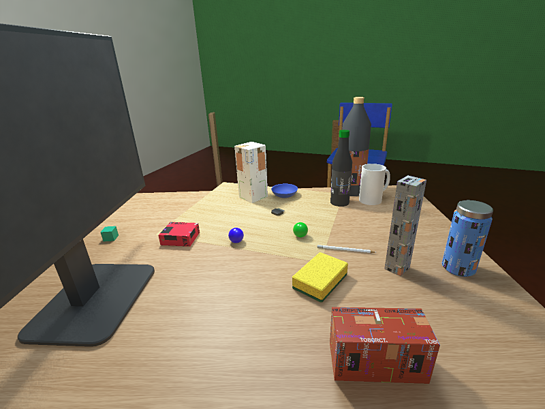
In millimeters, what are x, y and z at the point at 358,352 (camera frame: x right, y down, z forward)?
(118, 202, 422)

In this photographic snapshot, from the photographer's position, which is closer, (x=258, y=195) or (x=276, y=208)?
(x=276, y=208)

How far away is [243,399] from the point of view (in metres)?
0.43

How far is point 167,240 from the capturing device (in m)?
0.79

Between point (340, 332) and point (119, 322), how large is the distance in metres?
0.39

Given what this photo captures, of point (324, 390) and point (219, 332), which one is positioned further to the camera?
point (219, 332)

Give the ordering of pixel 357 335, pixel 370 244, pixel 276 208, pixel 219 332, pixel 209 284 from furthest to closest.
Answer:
pixel 276 208 > pixel 370 244 > pixel 209 284 > pixel 219 332 > pixel 357 335

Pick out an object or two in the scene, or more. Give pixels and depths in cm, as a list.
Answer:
- mug [372, 183]: 94.2 cm
- box [251, 171]: 97.3 cm
- bowl [284, 190]: 108.7 cm

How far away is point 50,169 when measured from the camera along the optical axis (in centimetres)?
50.2

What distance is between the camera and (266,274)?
67.9 centimetres

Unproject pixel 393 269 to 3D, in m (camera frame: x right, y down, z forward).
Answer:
(0.260, 0.140, 0.663)

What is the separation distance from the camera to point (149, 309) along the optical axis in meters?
0.59

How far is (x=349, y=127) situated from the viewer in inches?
37.44

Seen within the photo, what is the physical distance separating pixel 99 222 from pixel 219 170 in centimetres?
186.6

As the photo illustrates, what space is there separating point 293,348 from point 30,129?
0.53 metres

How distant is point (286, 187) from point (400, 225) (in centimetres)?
52.6

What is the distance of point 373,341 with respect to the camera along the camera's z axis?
1.361ft

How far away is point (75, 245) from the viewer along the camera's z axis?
55.9cm
